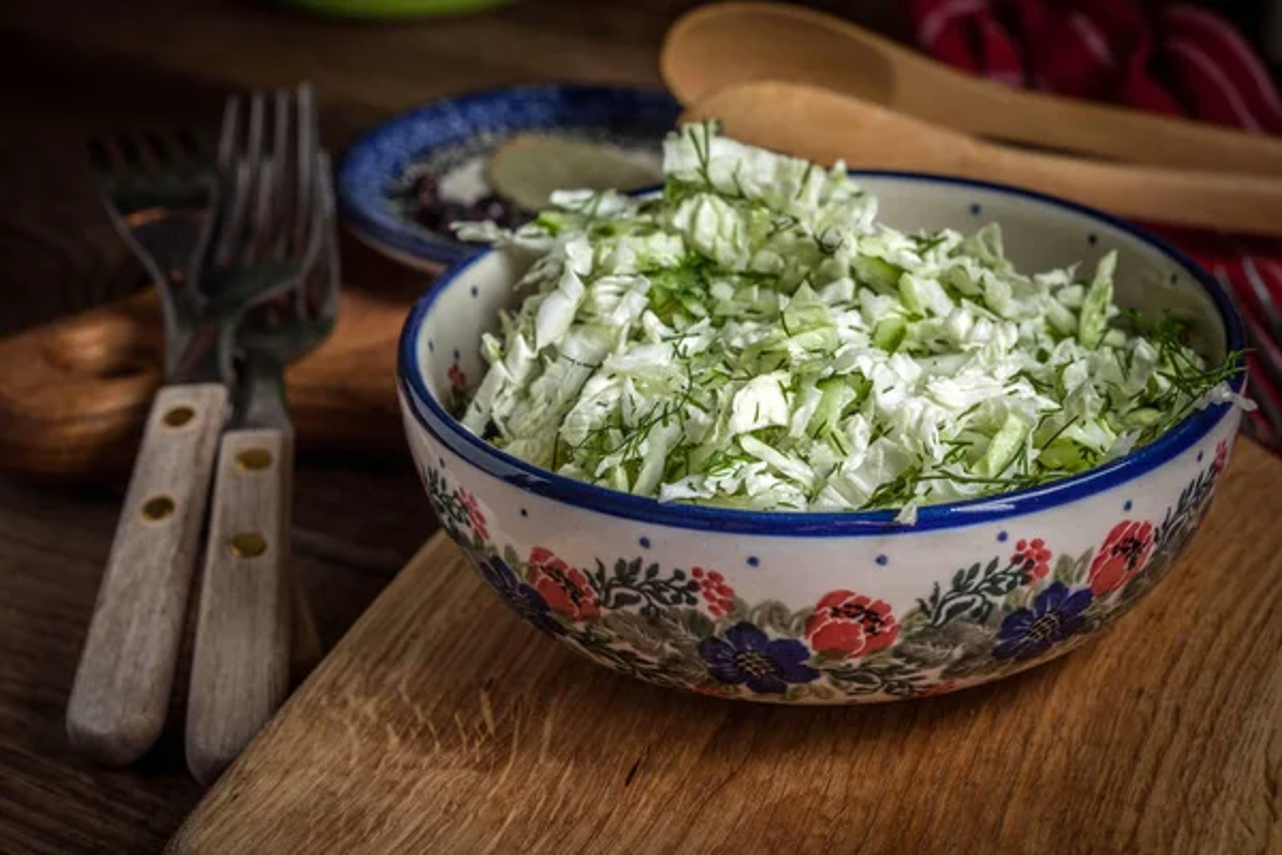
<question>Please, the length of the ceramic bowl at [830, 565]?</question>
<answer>roughly 16.4 cm</answer>
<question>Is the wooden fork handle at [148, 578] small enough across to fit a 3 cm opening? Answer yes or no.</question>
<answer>yes</answer>
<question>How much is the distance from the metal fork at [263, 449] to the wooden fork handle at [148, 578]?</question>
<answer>roughly 5.6 cm</answer>
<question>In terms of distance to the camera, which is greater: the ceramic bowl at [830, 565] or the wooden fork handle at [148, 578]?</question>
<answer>the wooden fork handle</answer>
